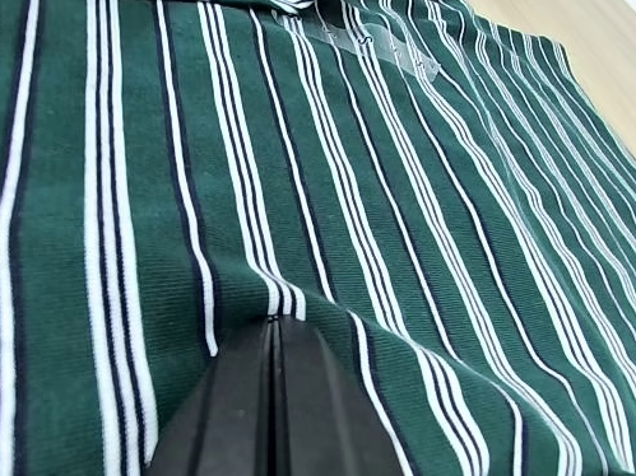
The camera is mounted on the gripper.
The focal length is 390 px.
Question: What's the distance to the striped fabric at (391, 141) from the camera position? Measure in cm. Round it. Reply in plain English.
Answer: Along the camera's viewing axis, the striped fabric at (391, 141) is 19 cm out.

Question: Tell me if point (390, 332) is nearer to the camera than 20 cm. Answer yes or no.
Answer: Yes

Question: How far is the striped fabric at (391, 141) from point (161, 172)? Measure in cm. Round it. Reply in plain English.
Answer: As the crow flies, the striped fabric at (391, 141) to point (161, 172) is 11 cm.

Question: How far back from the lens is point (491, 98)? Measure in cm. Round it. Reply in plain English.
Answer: In camera coordinates, point (491, 98) has a depth of 27 cm.

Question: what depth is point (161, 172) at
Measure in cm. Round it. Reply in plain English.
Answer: In camera coordinates, point (161, 172) has a depth of 12 cm.

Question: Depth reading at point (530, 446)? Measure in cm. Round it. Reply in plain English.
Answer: The distance from the camera to point (530, 446) is 12 cm.

